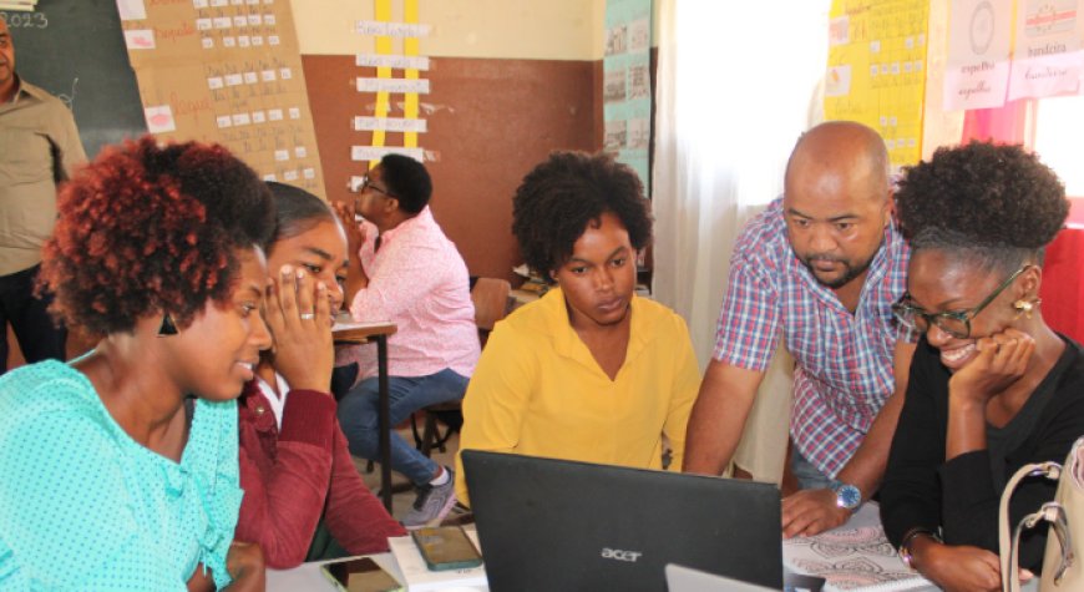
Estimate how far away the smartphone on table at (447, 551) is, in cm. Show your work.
Opposite edges: (410, 533), (482, 563)
Physical size ≈ 12.8 cm
Size in the image = √((482 − 410)² + (563 − 533)²) = 78 px
Focal length ≈ 940 px
Distance from the camera = focal length × physical size / size in the image = 940 × 12.8 / 78 = 154.3 cm
